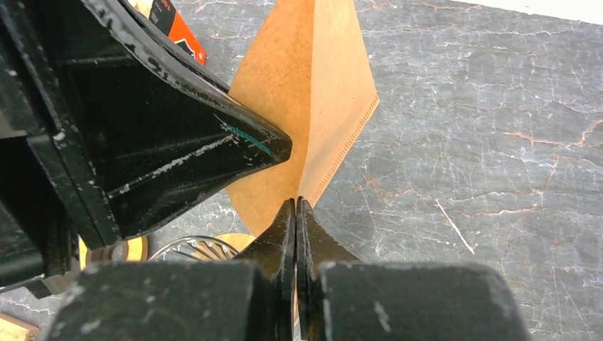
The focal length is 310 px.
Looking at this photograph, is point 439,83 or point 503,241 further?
point 439,83

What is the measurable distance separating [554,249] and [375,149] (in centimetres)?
21.5

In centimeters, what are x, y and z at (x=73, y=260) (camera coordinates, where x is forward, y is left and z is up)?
(9.4, 7.0, -2.7)

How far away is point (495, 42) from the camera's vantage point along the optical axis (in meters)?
0.403

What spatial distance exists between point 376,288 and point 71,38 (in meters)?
0.086

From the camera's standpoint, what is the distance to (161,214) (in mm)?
114

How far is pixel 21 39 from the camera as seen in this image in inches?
2.48

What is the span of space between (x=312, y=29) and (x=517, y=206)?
1.122ft

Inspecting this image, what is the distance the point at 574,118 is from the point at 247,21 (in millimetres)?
468

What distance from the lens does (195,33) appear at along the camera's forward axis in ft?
1.681

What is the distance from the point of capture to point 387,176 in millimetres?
376

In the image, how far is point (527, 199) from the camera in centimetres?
33.8

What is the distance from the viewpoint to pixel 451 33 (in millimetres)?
421

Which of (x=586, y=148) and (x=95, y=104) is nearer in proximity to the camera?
(x=95, y=104)

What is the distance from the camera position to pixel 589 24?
0.386m

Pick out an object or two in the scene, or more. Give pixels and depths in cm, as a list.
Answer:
- filter [313,92]: 12.3 cm

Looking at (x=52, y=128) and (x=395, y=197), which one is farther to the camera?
(x=395, y=197)

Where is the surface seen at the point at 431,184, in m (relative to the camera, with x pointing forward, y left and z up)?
(0.363, -0.155, -0.015)
